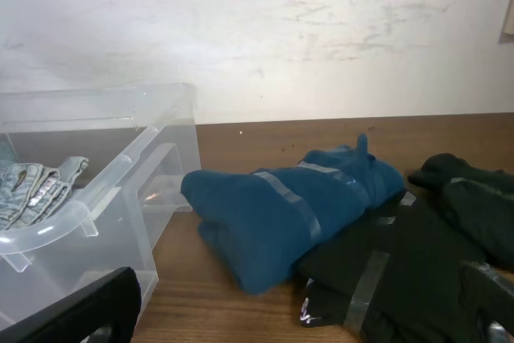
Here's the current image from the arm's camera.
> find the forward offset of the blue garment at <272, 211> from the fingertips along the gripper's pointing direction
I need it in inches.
6.1 inches or so.
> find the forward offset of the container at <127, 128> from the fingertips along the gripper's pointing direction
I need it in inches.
11.9 inches or so.
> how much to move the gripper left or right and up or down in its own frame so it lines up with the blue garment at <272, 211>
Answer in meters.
You'd move 0.012 meters left and 0.070 meters down.
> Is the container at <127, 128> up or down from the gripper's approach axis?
Go down.
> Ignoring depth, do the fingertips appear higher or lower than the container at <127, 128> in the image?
The fingertips are lower in the image.
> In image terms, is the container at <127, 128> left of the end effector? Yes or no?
yes
